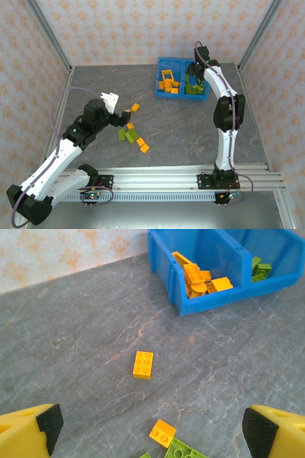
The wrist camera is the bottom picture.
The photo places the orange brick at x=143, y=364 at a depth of 34.9 cm.
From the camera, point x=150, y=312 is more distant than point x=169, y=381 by 9.5 cm.
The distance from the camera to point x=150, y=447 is 29.1 cm.
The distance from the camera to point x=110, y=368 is 36.6 cm.
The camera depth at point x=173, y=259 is 37.3 cm.
